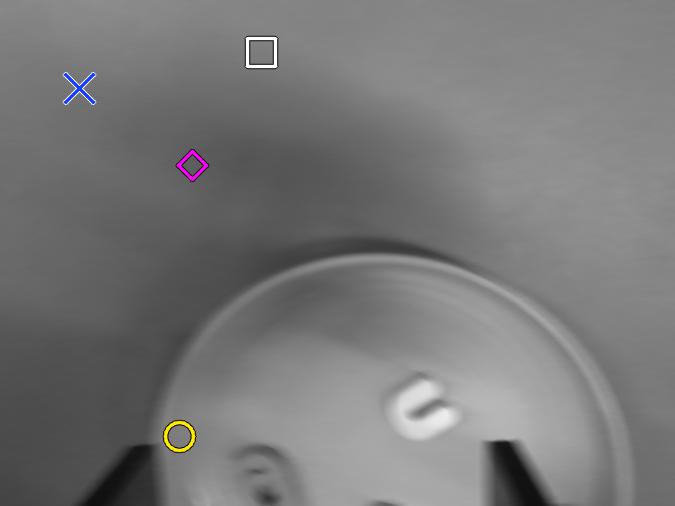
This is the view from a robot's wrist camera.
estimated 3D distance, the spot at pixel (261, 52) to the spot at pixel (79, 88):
8.3 cm
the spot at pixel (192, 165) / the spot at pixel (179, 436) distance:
11.9 cm
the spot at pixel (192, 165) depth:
24.4 cm
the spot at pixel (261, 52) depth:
23.2 cm
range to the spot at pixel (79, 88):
24.6 cm
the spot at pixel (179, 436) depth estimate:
24.6 cm
